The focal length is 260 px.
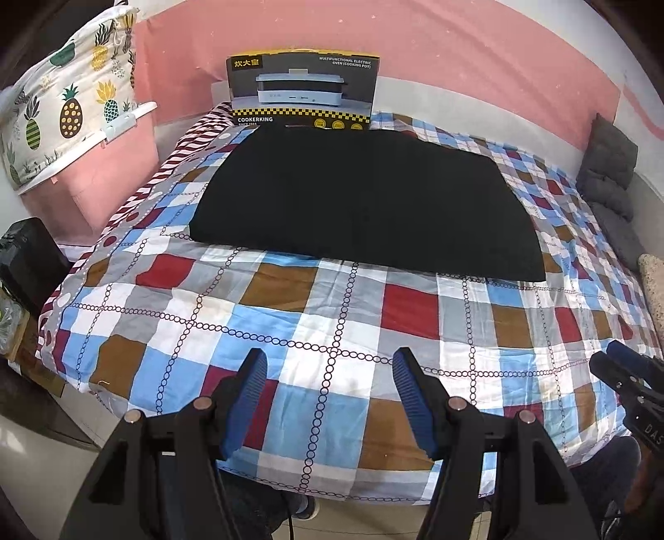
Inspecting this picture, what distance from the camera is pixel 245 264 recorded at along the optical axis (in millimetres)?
313

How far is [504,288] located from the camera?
0.324 meters

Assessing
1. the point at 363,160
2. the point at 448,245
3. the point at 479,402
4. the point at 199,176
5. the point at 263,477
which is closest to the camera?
the point at 263,477

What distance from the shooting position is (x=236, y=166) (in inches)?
13.48

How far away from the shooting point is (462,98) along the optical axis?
0.626 meters

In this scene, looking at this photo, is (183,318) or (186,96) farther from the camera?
(186,96)

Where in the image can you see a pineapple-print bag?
(62, 112)

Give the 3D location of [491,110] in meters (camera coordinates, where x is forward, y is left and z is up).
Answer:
(0.622, -0.600, 0.638)

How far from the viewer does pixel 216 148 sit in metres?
0.547

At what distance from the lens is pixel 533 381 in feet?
0.741

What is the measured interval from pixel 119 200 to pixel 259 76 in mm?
514

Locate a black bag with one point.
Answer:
(29,262)

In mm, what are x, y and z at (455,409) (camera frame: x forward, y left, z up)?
(69, -42, -41)

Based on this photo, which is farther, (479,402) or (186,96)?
(186,96)

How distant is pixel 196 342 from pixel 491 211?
44.4 cm

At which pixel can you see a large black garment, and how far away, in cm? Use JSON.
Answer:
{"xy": [365, 204], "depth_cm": 32.0}

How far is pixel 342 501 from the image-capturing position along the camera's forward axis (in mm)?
168

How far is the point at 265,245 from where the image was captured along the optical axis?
0.318 meters

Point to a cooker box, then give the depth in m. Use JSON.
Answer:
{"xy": [303, 92], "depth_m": 0.560}

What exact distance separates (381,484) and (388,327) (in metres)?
0.166

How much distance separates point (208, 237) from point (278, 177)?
0.418 feet
